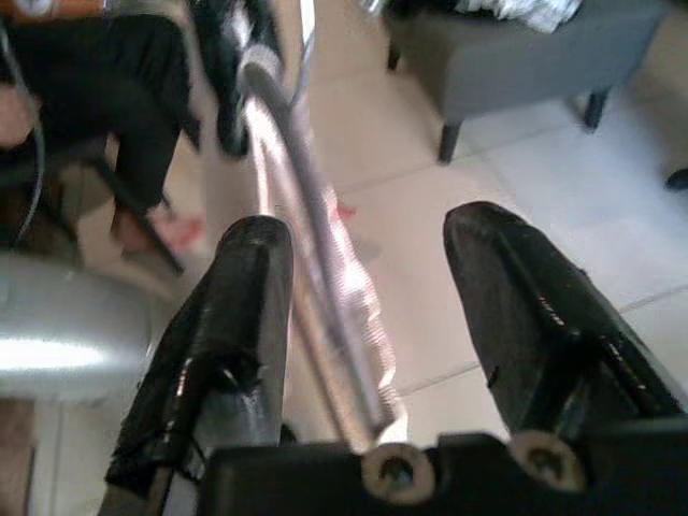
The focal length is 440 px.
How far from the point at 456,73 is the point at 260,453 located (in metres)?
0.94

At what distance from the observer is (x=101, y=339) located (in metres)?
0.29

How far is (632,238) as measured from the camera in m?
0.92

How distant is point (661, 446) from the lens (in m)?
0.06

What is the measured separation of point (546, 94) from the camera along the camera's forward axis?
3.094ft

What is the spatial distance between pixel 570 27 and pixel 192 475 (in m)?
1.02

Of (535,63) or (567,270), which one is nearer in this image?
(567,270)

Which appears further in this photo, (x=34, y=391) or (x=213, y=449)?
(x=34, y=391)

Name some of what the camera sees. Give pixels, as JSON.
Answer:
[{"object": "shiny wire", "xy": [313, 247]}]

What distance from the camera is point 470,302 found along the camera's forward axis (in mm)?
90

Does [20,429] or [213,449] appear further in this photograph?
[20,429]

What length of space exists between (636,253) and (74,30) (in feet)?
3.95

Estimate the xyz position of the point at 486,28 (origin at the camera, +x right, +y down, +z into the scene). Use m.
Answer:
(0.281, -0.449, 0.861)

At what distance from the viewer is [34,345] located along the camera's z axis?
26.6 cm

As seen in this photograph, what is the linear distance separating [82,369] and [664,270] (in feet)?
3.33

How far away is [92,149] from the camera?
2.672 ft

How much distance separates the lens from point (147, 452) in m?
0.07

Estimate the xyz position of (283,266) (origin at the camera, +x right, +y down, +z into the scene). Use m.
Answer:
(-0.012, 0.002, 0.084)
